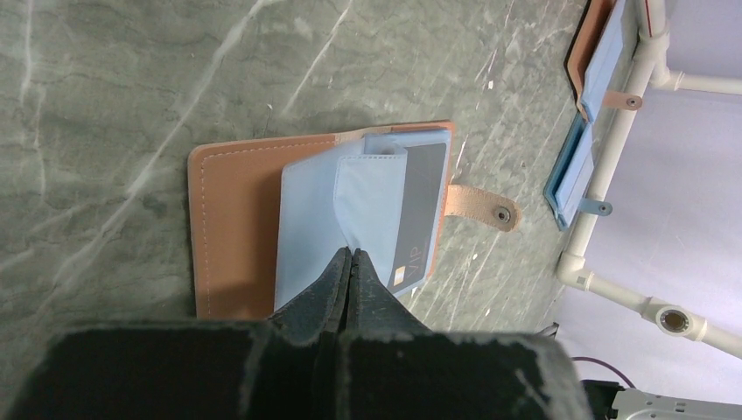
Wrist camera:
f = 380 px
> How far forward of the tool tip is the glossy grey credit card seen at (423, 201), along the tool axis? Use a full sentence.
Ignoring sideways offset, the glossy grey credit card seen at (423, 201) is ahead of the fingertips along the tool axis by 2.3 inches.
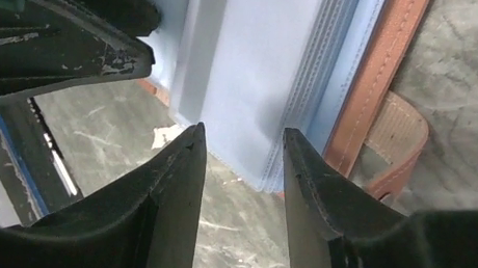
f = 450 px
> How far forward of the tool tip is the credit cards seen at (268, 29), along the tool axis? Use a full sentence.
Ignoring sideways offset, the credit cards seen at (268, 29) is ahead of the fingertips along the tool axis by 1.1 inches.
